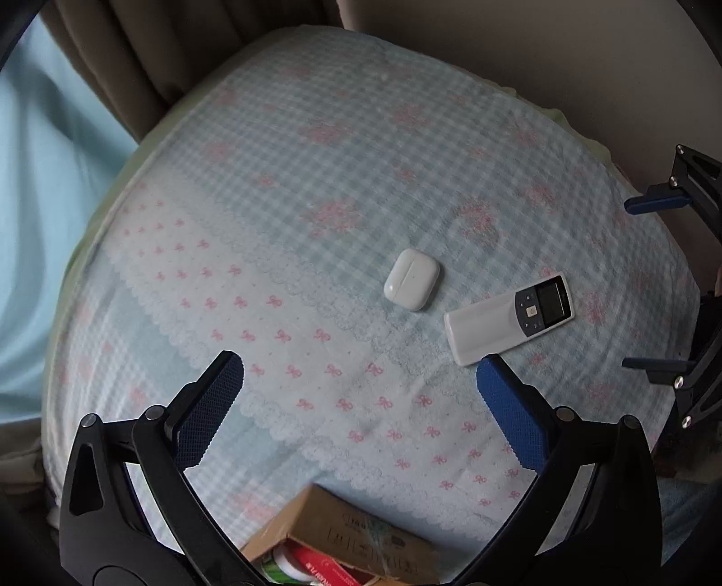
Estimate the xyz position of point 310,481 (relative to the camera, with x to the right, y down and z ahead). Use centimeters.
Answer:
(-5.6, 22.6, 24.1)

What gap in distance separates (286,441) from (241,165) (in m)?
0.338

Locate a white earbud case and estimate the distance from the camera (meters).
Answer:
[412,280], 0.264 meters

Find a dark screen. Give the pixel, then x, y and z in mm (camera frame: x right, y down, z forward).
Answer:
(553,301), at (209, 28, 251)

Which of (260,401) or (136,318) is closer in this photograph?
(260,401)

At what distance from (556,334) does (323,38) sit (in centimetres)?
59.9

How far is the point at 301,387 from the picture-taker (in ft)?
0.863

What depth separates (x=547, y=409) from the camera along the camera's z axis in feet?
0.217

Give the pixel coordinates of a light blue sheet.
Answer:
(41, 226)

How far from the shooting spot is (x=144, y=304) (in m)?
0.290

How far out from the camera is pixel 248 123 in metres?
0.335

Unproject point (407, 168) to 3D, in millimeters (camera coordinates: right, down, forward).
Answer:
(53, -125, 305)

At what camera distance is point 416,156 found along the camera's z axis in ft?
1.010

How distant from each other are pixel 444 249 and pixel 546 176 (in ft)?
0.615

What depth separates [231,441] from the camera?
0.823 feet

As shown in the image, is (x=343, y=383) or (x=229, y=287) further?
(x=229, y=287)

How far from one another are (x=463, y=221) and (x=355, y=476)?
0.997ft

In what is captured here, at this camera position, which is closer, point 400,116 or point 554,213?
point 554,213

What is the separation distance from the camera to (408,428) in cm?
25.2

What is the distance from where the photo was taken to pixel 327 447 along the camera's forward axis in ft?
0.821

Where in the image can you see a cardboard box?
(357, 537)
